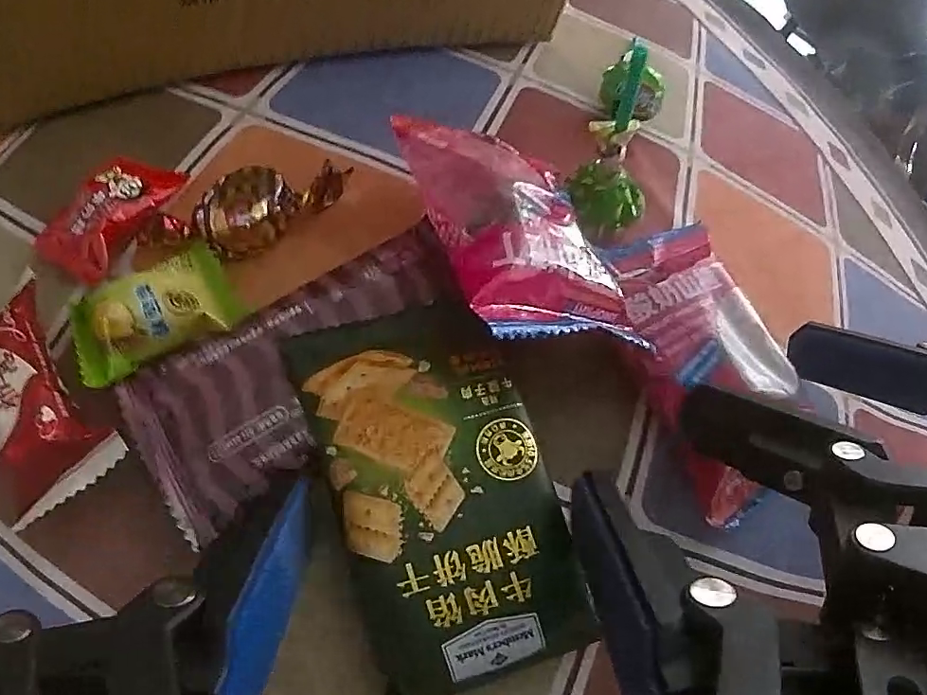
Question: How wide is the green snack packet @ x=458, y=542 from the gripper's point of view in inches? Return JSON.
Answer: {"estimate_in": 1.7}

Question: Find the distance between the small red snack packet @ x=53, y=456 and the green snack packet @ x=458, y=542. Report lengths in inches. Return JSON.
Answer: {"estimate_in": 3.5}

